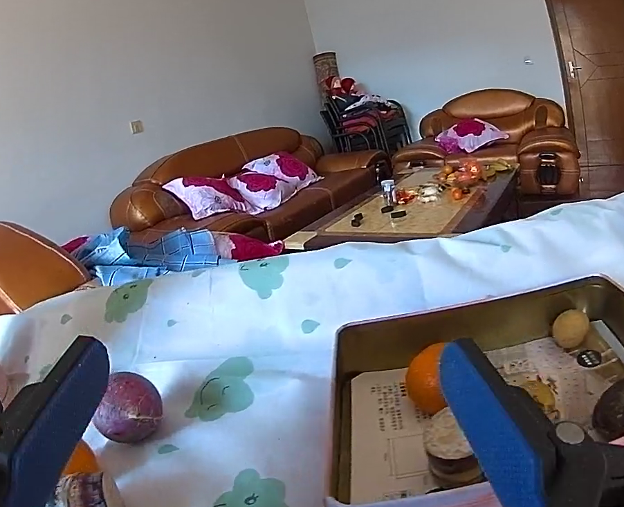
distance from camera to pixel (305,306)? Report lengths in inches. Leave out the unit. 13.4
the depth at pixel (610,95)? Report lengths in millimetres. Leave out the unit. 3150
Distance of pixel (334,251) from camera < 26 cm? No.
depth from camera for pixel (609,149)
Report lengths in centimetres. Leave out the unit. 333.4
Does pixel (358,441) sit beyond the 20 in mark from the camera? No.
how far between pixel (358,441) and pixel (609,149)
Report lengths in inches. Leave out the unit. 172.6
